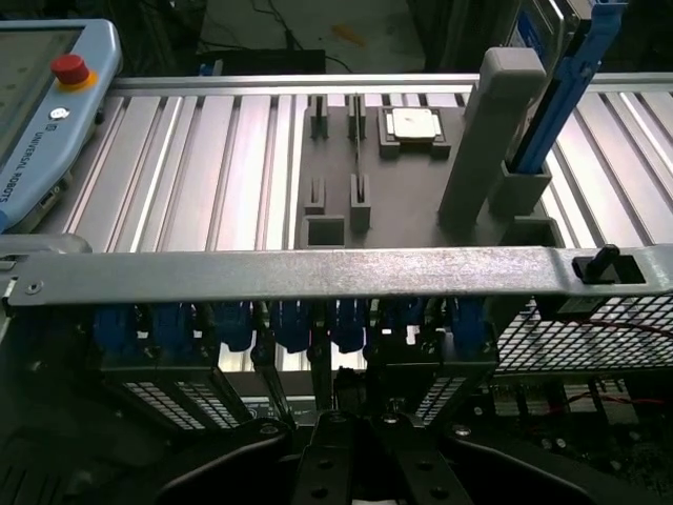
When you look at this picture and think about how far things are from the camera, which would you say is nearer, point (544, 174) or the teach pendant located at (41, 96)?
Point (544, 174)
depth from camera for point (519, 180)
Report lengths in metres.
Approximately 0.32 m
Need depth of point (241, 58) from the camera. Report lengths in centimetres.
Approximately 124 cm
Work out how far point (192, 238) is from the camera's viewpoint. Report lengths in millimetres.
Approximately 340 mm
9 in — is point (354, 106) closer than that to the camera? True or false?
False
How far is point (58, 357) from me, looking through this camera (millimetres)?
Approximately 134 mm
